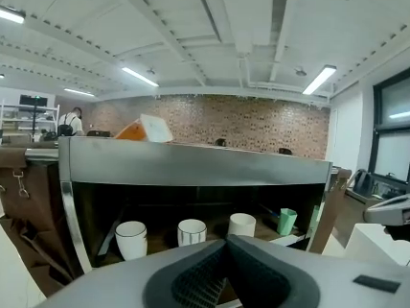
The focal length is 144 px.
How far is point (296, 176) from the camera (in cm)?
38.8
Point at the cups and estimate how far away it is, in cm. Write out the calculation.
Pixel: (192, 230)
Endpoints: (177, 232), (206, 232)
Span in pixels = 206 − 177 = 29 px
True span ≈ 7.3 cm
Distance = focal length × true span / span in pixels = 144 × 7.3 / 29 = 36.2 cm
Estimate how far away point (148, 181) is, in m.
0.239
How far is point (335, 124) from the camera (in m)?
2.933
